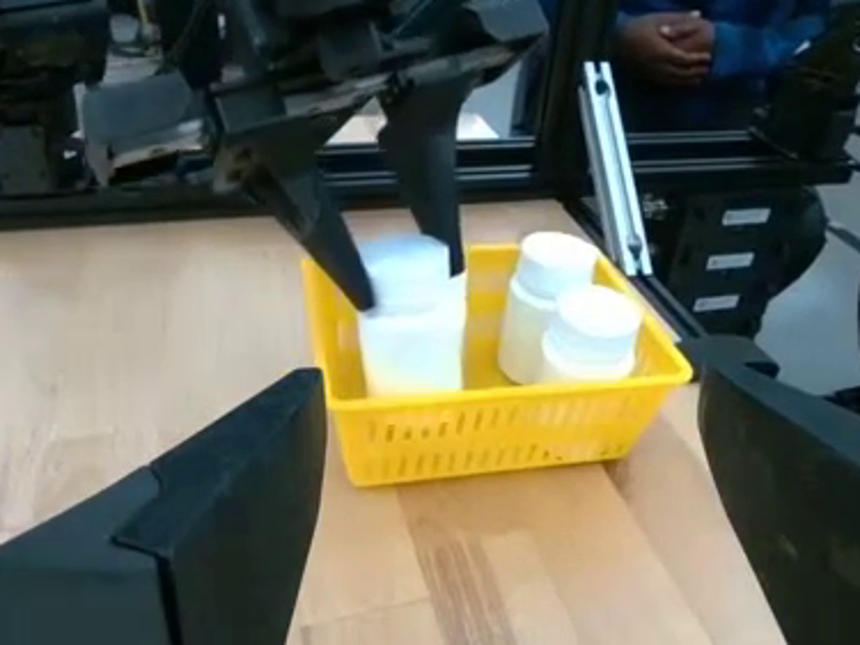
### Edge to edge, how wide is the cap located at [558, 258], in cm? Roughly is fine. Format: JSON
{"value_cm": 3}

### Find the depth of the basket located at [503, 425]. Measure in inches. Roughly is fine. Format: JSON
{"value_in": 12}

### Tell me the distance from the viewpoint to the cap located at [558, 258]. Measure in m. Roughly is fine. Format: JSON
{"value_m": 0.35}

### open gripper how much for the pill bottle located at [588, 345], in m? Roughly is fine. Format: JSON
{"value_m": 0.04}

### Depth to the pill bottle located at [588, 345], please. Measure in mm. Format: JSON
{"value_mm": 308}

